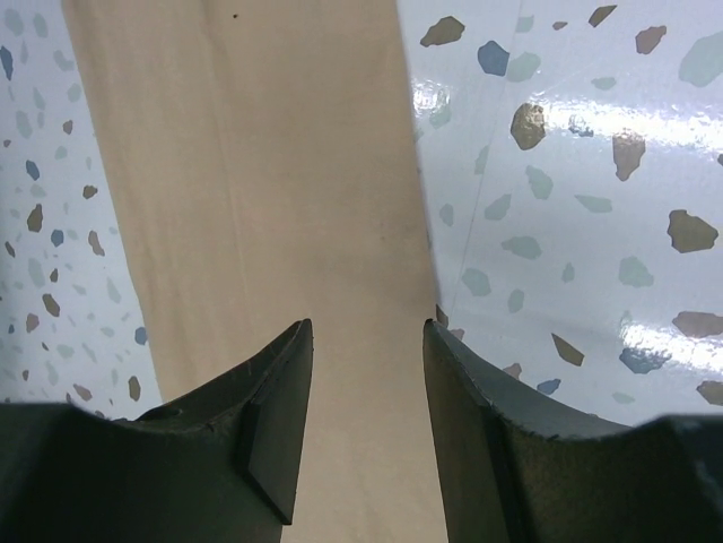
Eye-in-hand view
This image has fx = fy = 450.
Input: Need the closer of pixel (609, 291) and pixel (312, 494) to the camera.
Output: pixel (609, 291)
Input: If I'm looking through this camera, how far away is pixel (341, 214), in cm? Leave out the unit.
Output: 23.2
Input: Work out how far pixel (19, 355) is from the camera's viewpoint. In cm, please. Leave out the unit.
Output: 37.6
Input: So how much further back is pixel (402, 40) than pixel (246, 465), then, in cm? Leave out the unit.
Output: 13.1
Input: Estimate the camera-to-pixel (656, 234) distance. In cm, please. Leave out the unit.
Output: 18.0
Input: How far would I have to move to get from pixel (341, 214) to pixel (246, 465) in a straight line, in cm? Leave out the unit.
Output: 17.3
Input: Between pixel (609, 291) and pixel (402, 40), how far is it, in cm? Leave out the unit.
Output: 14.6
